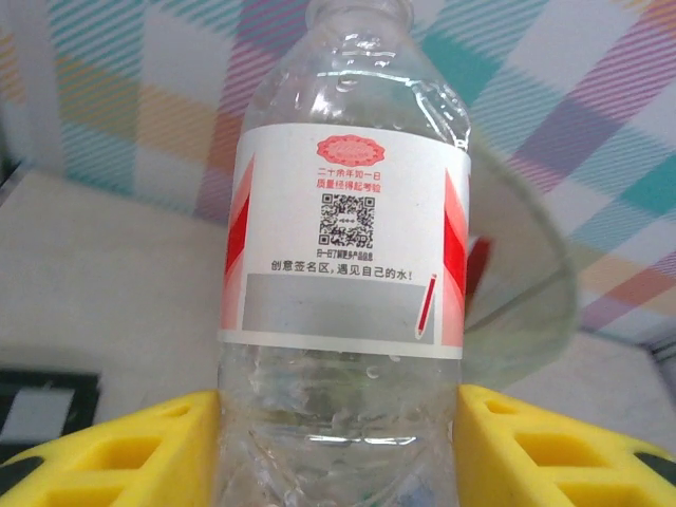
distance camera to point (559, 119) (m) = 0.474
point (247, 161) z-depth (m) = 0.093
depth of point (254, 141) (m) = 0.093
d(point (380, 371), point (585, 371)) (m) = 0.789
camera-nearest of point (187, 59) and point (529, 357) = point (529, 357)
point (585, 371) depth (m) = 0.716
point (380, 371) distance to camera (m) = 0.082
